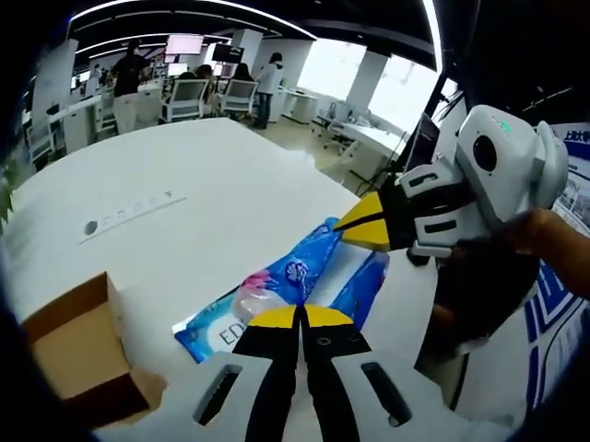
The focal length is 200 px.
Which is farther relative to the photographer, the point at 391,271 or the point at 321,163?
the point at 321,163

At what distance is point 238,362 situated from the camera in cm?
5.3

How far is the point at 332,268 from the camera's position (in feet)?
0.47

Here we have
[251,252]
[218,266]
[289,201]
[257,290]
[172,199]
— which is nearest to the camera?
[257,290]

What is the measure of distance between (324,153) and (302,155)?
0.53 meters

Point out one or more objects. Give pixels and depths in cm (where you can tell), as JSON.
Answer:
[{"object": "blue plastic-wrapped soft pack", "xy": [304, 272], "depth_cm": 12.4}, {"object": "brown cardboard shoe box", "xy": [78, 345]}, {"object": "long inlaid socket strip", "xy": [129, 216]}, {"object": "white table", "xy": [203, 212], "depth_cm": 36.2}]

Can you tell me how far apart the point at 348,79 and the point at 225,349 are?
530.7cm

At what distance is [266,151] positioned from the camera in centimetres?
67.1

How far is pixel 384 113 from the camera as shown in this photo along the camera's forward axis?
3773 millimetres

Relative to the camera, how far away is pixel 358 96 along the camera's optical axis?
3.93 meters

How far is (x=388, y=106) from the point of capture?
11.988 ft

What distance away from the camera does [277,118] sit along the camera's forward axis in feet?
12.15

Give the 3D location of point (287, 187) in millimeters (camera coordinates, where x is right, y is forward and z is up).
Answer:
(-40, 524, 86)

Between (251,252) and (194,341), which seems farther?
(251,252)

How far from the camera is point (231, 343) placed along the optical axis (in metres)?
0.18

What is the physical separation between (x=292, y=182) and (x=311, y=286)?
0.46m

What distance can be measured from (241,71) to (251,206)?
2.98 m

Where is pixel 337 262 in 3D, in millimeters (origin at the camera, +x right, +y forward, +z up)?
(28, 147, -34)
